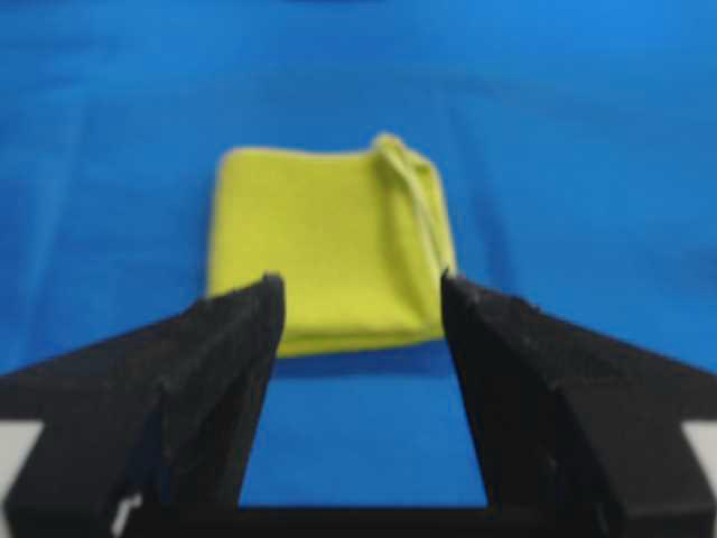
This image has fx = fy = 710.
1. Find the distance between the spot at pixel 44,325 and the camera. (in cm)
42.5
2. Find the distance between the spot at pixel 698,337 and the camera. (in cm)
39.9
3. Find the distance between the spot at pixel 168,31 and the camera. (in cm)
60.9
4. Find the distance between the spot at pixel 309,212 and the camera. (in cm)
45.1
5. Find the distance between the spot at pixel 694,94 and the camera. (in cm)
53.0
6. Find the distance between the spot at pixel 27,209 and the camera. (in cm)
48.7
